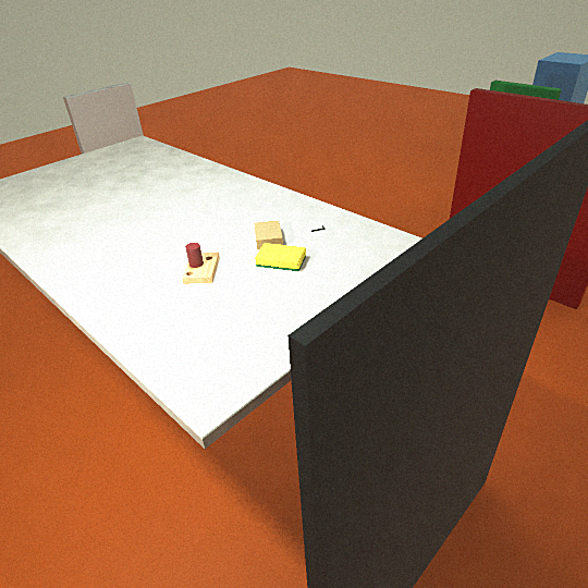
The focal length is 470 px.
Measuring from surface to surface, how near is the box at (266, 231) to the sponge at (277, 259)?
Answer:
1.2 centimetres
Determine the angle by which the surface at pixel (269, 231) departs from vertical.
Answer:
90°
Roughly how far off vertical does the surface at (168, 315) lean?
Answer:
90°
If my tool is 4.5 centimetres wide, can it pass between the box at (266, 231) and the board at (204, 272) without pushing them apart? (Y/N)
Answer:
Y
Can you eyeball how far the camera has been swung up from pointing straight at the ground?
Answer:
53°
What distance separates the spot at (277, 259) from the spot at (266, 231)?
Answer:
13.8 centimetres
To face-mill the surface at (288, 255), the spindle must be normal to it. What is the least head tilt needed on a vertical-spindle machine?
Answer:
1°
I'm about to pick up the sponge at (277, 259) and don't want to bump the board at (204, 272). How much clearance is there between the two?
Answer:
9.6 centimetres
